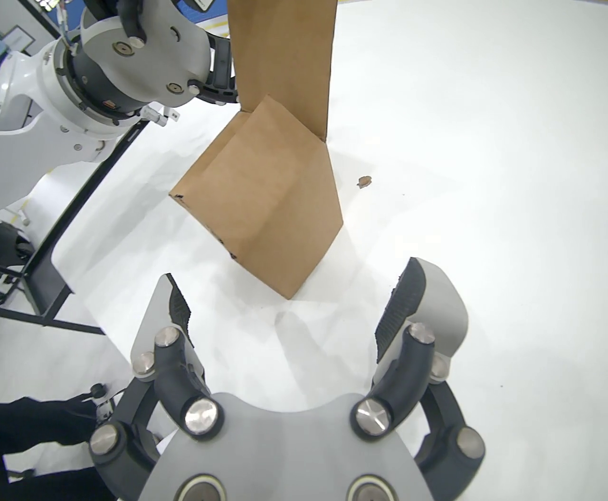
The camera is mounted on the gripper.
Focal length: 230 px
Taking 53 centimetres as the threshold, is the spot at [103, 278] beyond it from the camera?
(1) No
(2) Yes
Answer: (1) No
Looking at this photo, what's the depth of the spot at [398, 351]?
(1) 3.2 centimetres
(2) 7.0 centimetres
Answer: (2) 7.0 centimetres
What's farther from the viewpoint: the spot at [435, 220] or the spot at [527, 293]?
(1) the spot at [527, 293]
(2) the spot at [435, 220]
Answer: (2) the spot at [435, 220]
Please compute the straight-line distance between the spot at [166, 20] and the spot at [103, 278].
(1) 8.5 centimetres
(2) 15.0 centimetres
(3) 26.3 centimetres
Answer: (3) 26.3 centimetres
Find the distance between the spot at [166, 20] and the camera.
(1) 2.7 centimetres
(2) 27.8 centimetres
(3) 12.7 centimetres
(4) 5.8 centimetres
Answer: (3) 12.7 centimetres
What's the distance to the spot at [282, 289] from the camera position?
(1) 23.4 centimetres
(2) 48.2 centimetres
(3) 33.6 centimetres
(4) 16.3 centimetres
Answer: (4) 16.3 centimetres
